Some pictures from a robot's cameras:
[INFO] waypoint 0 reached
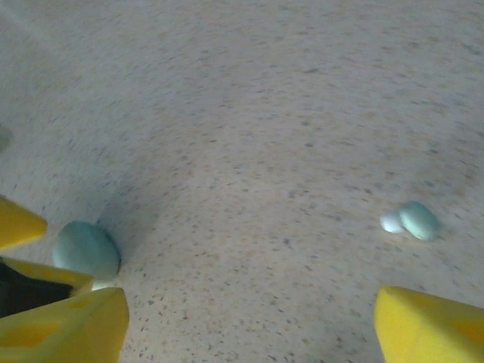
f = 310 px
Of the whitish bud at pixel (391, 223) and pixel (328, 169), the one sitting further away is pixel (328, 169).
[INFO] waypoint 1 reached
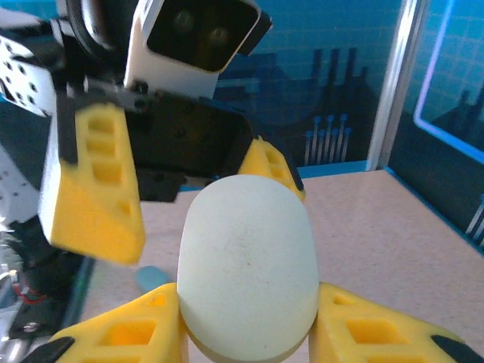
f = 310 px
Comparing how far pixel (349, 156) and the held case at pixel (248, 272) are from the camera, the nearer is the held case at pixel (248, 272).
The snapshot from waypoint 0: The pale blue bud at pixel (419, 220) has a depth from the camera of 16.1 cm.
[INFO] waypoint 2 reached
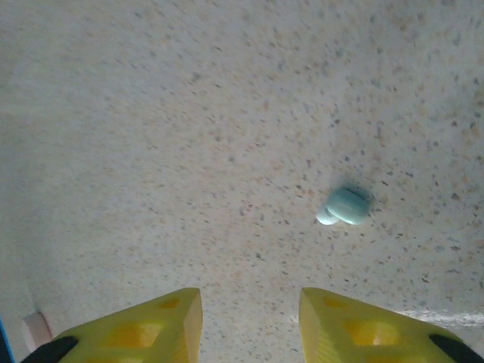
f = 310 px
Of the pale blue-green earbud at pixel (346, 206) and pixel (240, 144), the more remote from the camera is pixel (240, 144).
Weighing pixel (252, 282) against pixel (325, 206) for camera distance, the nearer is pixel (325, 206).
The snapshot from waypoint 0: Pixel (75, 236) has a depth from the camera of 24.4 cm.
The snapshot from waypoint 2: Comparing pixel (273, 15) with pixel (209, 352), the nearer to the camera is pixel (273, 15).
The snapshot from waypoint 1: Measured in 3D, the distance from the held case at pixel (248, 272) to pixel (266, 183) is 3.3 cm.
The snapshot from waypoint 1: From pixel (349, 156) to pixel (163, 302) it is 88.8 cm.
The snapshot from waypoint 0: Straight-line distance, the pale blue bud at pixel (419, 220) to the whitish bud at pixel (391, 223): 1.5 cm.
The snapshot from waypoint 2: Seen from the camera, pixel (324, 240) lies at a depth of 18.1 cm.
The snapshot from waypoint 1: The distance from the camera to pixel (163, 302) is 7.9 cm.
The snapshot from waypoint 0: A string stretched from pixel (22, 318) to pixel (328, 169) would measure 17.5 cm.
